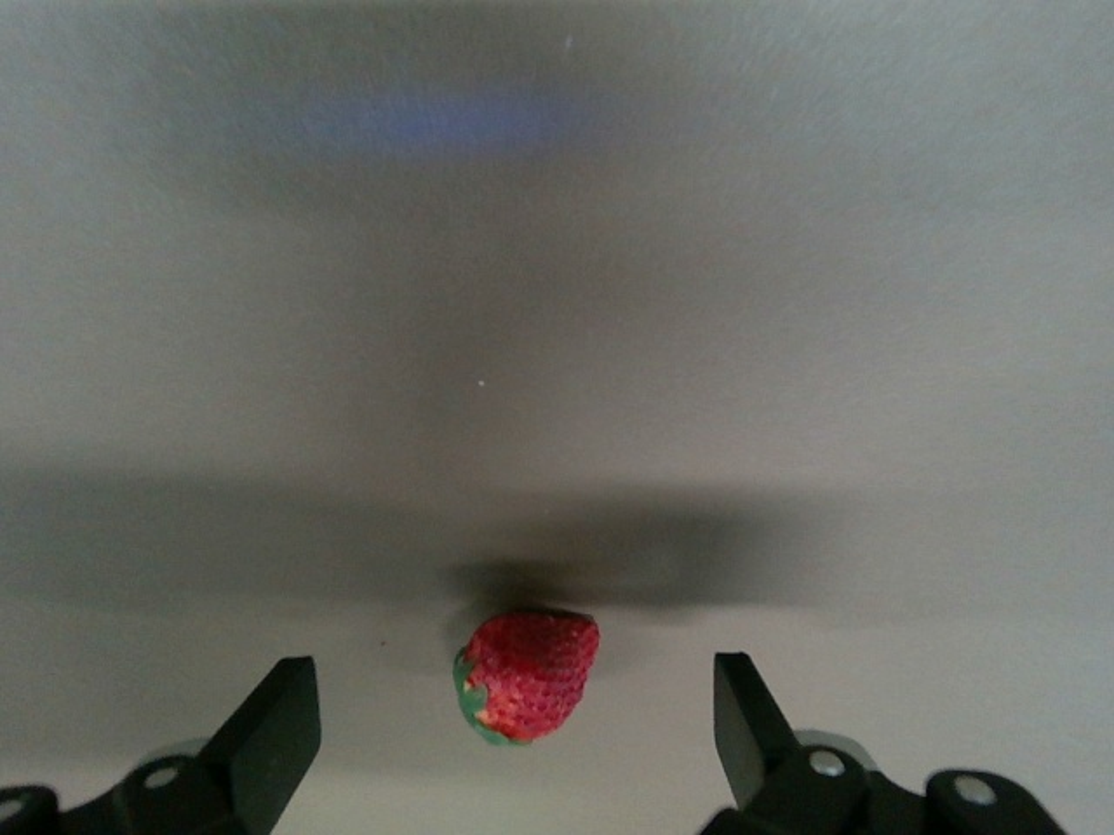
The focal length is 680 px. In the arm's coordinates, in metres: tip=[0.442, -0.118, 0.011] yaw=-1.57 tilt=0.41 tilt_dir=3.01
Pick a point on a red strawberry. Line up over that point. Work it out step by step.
Red strawberry: at (519, 674)
Where the gripper would land: (518, 650)
Offset right in the image ≈ 0.000 m
Offset up in the image ≈ -0.004 m
Image right, in the arm's axes = (cos(yaw), sin(yaw)) = (cos(-1.57), sin(-1.57)) = (0.001, -1.000)
Image up, in the arm's axes = (-sin(yaw), cos(yaw)) = (1.000, 0.001)
Move = offset right * image right + offset up * image up = 0.000 * (0.001, -1.000) + (-0.004) * (1.000, 0.001) = (-0.004, 0.000) m
Target = tip + move = (0.442, -0.118) + (-0.004, 0.000) = (0.438, -0.118) m
Distance to move = sqrt((-0.004)^2 + 0.000^2) = 0.004 m
Already lined up (within 0.02 m)? 0.004 < 0.02, so yes
